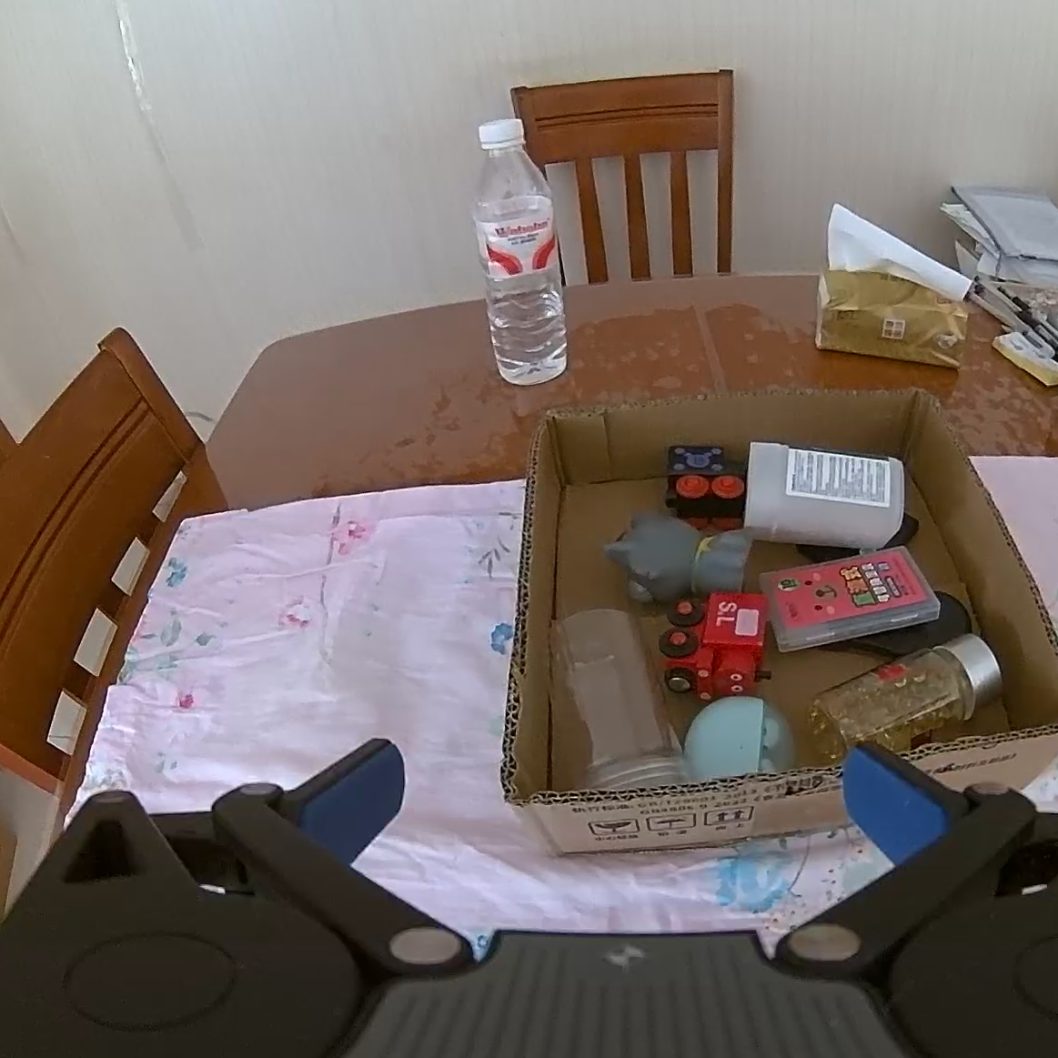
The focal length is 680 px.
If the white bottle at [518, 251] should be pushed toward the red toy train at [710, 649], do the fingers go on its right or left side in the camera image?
left

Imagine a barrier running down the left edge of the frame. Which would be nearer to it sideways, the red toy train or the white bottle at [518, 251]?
the white bottle

